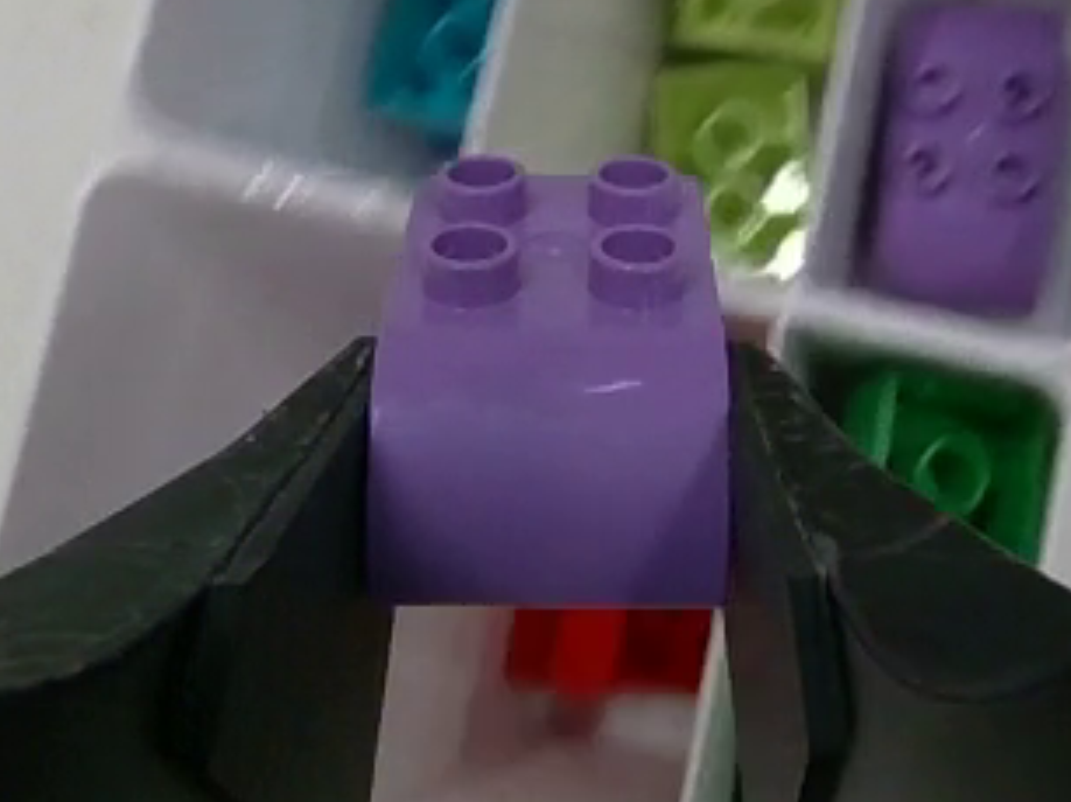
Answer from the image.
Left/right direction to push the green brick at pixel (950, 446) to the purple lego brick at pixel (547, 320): left.
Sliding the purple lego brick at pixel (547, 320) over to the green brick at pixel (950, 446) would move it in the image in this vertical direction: down.
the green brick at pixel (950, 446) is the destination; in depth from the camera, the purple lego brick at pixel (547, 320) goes farther
